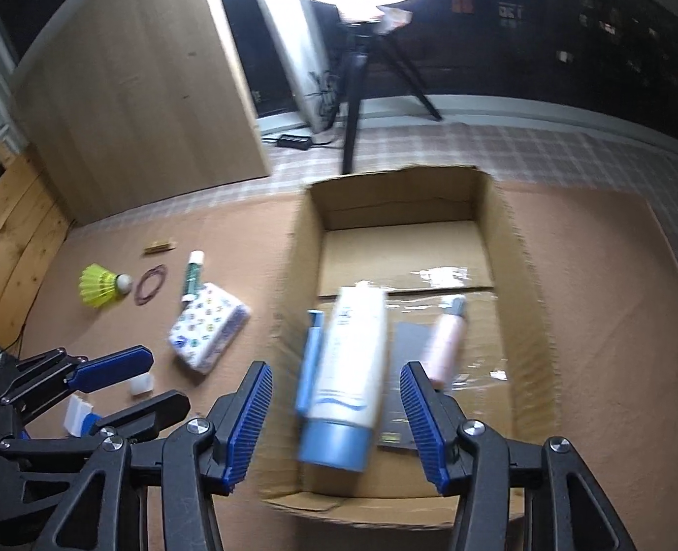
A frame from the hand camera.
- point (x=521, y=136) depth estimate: 35.5 cm
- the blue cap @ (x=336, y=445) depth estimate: 16.5 cm
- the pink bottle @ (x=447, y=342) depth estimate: 20.3 cm
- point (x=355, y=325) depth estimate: 22.0 cm
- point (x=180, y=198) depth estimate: 44.6 cm
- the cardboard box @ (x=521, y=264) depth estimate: 18.6 cm
